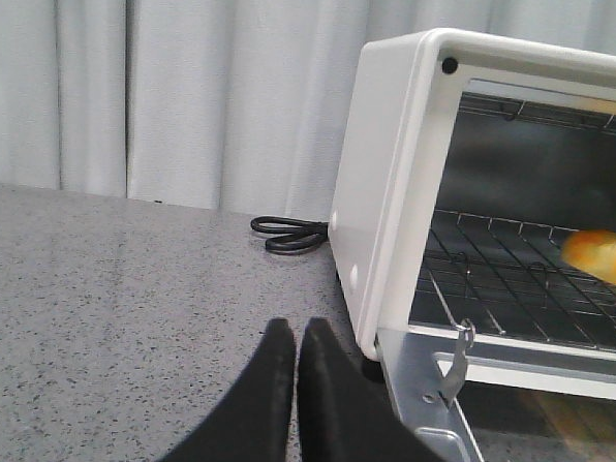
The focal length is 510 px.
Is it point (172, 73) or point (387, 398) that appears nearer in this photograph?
point (387, 398)

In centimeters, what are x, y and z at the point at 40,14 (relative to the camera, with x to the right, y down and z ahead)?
(-27.8, -22.4, 52.2)

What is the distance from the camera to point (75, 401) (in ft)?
0.873

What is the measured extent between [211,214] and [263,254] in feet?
0.403

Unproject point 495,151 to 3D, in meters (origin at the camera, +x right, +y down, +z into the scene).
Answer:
(0.174, -0.074, 0.476)

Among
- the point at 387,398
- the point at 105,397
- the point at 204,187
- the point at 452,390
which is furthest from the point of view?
the point at 204,187

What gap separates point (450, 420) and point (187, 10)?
1.549 ft

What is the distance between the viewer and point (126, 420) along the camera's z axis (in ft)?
0.849

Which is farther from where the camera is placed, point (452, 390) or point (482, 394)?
point (482, 394)

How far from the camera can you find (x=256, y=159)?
600 mm

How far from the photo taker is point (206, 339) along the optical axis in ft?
1.109

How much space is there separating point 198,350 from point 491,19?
51.3 cm

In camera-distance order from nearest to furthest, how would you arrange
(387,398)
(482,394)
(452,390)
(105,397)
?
(452,390), (105,397), (387,398), (482,394)

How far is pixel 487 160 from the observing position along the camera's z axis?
1.580ft

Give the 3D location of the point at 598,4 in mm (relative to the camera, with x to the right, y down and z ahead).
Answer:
(325, -253, 569)

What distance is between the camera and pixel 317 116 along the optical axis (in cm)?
57.2

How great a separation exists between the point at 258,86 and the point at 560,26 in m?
0.346

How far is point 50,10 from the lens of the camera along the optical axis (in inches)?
20.63

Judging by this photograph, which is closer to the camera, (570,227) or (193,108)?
(570,227)

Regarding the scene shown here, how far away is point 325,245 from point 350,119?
0.150 m

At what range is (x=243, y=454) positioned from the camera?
6.5 centimetres

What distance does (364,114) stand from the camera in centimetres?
38.7

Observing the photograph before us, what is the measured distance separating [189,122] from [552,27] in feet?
1.386
